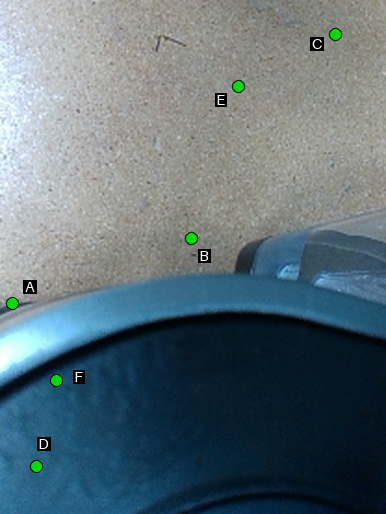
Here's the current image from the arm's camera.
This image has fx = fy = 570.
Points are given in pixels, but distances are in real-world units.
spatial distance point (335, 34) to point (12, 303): 32.6 centimeters
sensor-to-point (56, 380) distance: 6.4 centimeters
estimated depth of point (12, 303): 35.4 centimeters
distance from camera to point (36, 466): 6.2 centimeters
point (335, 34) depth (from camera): 45.7 centimeters
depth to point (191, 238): 40.0 centimeters
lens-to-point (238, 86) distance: 42.3 centimeters
